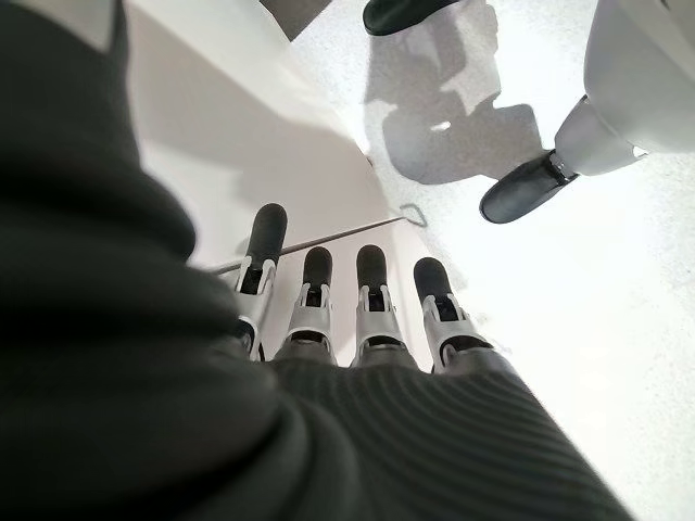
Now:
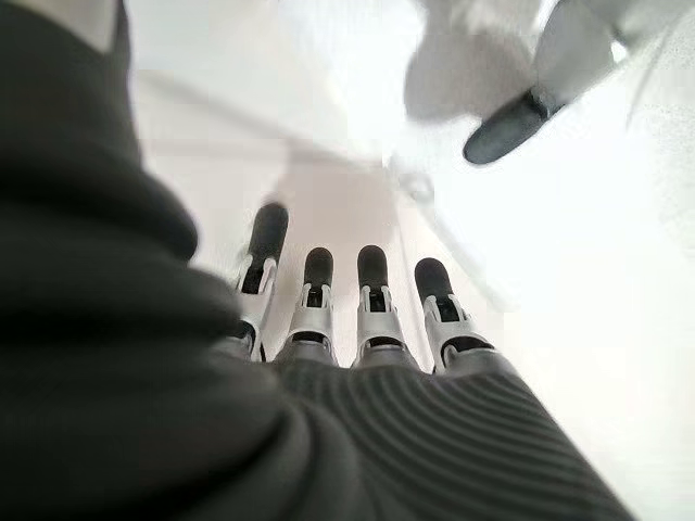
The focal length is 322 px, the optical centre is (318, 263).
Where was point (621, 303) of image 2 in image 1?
[633, 371]
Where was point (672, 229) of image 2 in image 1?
[681, 301]
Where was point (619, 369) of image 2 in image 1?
[631, 437]
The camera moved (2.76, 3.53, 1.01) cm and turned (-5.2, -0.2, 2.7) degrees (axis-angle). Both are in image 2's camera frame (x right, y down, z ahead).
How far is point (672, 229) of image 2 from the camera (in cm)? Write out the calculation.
Match in image 1: (681, 301)
Lens distortion: too large to triangulate
Depth ≈ 41.4 cm
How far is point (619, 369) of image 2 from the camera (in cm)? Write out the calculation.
Match in image 1: (631, 437)
Lens distortion: too large to triangulate
Depth ≈ 47.6 cm
